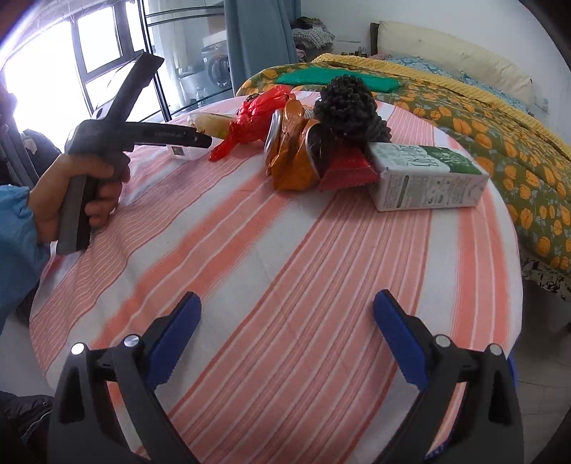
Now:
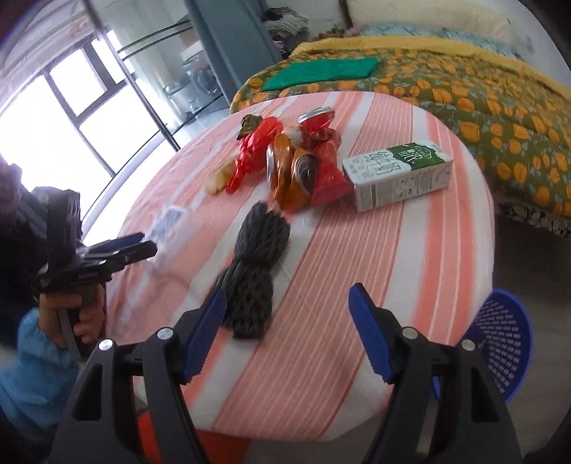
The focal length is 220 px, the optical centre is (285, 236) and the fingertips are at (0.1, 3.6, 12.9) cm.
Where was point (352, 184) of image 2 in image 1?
[379, 171]
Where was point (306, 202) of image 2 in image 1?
[312, 184]
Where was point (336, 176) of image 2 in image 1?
[357, 160]
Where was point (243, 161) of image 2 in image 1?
[238, 124]
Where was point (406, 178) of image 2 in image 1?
[442, 179]
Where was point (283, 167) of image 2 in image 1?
[290, 134]
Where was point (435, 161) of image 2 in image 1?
[472, 171]
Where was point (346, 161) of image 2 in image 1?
[372, 144]
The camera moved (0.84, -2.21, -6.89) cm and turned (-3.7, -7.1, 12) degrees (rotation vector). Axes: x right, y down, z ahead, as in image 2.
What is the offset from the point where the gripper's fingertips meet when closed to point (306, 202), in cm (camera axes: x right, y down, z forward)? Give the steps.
Same point in image 1: (312, 184)
Lens distortion: small
With the camera's turn undone = (312, 184) rotated by (3.7, 7.1, -12) degrees = (327, 160)
Disparity in y = 160 - 202 = -42 px
Pixels from centre = 160 - 236 = -76 px
Depth = (focal length * move down - pixels from centre * move ahead) / disparity = (220 * (-2.21) - (-76) * (-6.89)) / (-42) = (-486.2 - 523.64) / (-42) = -1009.84 / (-42) = 24.0 cm
Right of the camera = (x - centre x) * depth / focal length = (306 - 285) * 24.0 / 220 = 2.3 cm
Down from the camera = (y - centre y) * depth / focal length = (202 - 236) * 24.0 / 220 = -3.7 cm
From the fingertips = (right, down, depth) - fingertips = (2.3, -3.7, 24.0) - (0.1, 3.6, 12.9) = (2.2, -7.3, 11.1) cm
Would closing now pinch that exact spot? no
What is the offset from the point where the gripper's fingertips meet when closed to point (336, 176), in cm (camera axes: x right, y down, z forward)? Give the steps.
Same point in image 1: (357, 160)
Lens distortion: too large to triangulate
Estimated depth ~ 20.9 cm
Right of the camera ~ 5.0 cm
Down from the camera ~ -5.9 cm
From the fingertips = (right, down, depth) - fingertips = (5.0, -5.9, 20.9) - (0.1, 3.6, 12.9) = (4.9, -9.5, 8.0) cm
Would closing now pinch that exact spot? no
